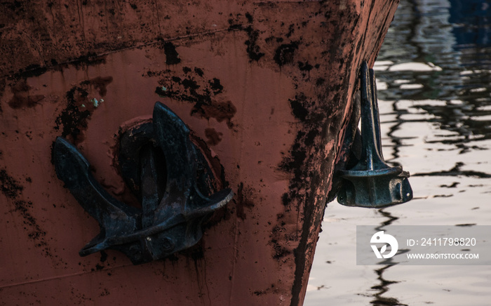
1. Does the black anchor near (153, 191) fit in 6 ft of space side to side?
yes
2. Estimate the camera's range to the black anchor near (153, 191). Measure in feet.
15.9
